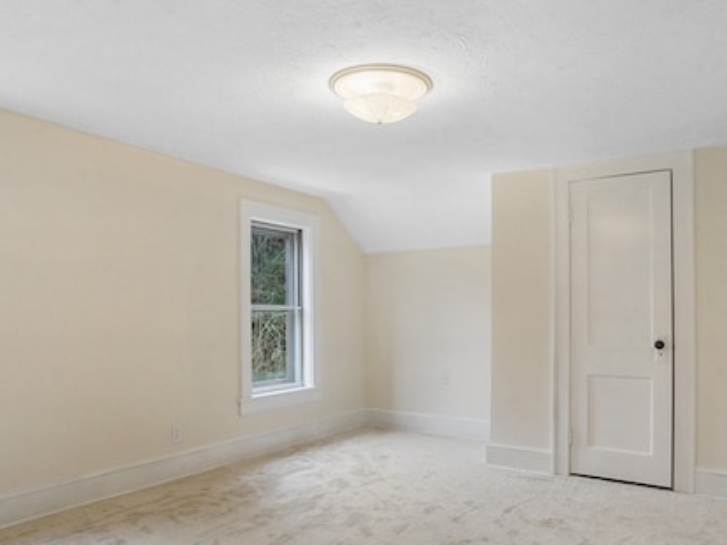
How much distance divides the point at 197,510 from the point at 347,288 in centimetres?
292

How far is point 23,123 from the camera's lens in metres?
3.31

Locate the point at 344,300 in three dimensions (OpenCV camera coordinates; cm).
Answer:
(-19, 28, 585)

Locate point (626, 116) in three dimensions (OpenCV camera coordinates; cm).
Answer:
(140, -83, 328)

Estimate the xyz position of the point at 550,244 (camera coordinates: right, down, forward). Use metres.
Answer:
(1.34, -0.19, 4.33)

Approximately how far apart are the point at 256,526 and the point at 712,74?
306cm

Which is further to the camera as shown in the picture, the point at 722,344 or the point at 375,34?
the point at 722,344

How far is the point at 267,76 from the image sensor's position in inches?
108

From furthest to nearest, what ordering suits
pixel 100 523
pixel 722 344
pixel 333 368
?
pixel 333 368 → pixel 722 344 → pixel 100 523

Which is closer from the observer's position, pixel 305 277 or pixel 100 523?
pixel 100 523

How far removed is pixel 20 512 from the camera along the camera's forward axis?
3.16 metres

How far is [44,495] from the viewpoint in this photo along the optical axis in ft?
10.8

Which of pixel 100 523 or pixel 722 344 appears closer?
pixel 100 523

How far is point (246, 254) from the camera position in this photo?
471 centimetres

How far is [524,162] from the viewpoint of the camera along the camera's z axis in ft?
14.0

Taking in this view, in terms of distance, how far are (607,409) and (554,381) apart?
384mm

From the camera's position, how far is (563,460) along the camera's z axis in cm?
418

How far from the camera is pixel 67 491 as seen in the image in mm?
3395

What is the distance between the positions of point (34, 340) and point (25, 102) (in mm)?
1259

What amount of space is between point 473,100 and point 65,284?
2483 millimetres

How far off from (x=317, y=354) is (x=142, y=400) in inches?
73.1

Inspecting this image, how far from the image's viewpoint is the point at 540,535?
3.03 metres

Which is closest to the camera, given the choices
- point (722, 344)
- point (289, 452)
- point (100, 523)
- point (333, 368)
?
point (100, 523)
